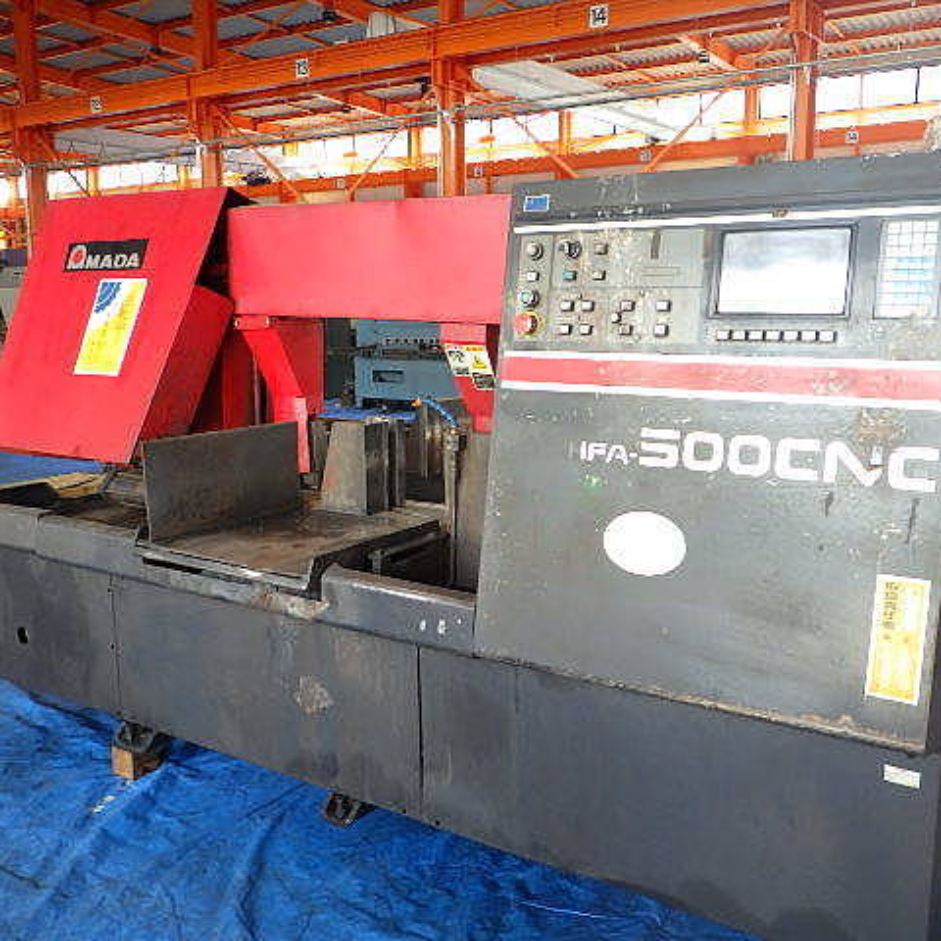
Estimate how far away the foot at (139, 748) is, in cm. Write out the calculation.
Edges: (110, 751), (168, 751)
Actual size: about 16.6 cm
Size in pixels = 168 - 110 = 58 px
Focal length: about 1020 px
Distance from the camera = focal length * actual size / size in pixels = 1020 * 16.6 / 58 = 291.9 cm
